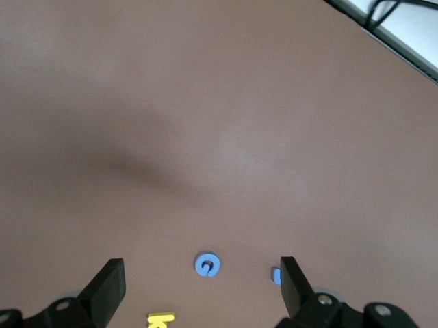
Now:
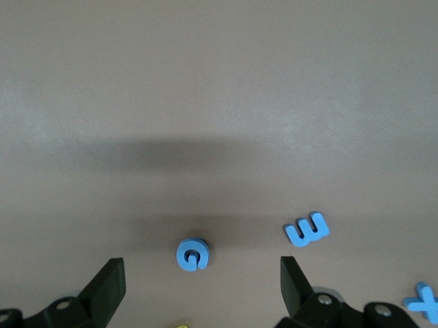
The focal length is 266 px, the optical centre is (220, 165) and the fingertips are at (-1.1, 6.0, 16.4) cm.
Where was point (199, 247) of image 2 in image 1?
[215, 260]
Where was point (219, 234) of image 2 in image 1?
[231, 254]
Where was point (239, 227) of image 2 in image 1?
[247, 253]
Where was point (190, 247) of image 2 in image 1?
[209, 259]
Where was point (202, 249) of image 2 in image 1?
[217, 262]
